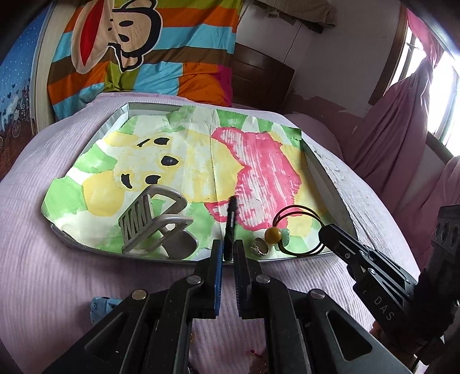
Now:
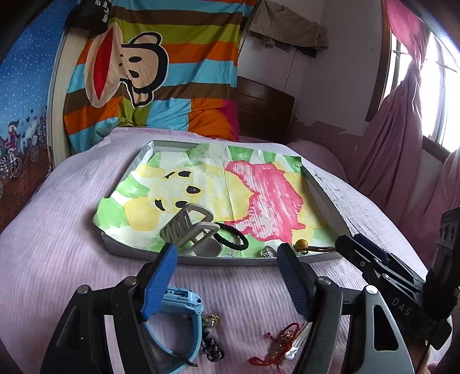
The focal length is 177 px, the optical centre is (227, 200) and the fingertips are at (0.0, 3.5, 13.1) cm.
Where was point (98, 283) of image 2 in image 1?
[52, 288]
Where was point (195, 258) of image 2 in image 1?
[158, 261]
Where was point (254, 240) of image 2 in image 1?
[241, 229]
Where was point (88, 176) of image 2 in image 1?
[49, 150]
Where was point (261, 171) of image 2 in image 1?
[254, 141]
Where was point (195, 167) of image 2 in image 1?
[175, 133]
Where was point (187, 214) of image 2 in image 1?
[148, 201]
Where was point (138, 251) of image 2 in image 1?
[88, 248]
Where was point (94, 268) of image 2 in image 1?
[47, 269]
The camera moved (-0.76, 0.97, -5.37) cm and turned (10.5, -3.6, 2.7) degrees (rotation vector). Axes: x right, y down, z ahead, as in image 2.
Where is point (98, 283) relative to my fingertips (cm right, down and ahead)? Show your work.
Same point in image 1: (52, 288)
Lens distortion: too large to triangulate
Depth ≈ 11.9 cm
Right of the camera ≈ -12.0 cm
Down from the camera ≈ 7.7 cm
Offset = (right, down, depth) − fingertips = (-12.0, 7.7, 11.9) − (0.0, 3.5, 13.1) = (-12.0, 4.2, -1.2) cm
Would closing now pinch that exact spot? no
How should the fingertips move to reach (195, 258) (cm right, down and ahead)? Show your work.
Same point in image 1: (158, 261)
Lens distortion: significant, but it mostly cancels in the depth
Without the rotation = (158, 261) rotated by (-10.5, 3.6, -2.7) degrees = (169, 302)
Disparity in y = 302 − 258 = 44 px
Pixels from centre = 302 − 200 = 102 px
Depth = (focal length × move down − pixels from centre × move ahead) / disparity = (177 × 0.97 − 102 × (-5.37)) / 44 = (171.69 − (-547.74)) / 44 = 719.43 / 44 = 16.4 cm
Right of the camera ≈ -3.1 cm
Down from the camera ≈ 5.7 cm
Offset = (right, down, depth) − fingertips = (-3.1, 5.7, 16.4) − (0.0, 3.5, 13.1) = (-3.1, 2.2, 3.3) cm
Would closing now pinch that exact spot? no
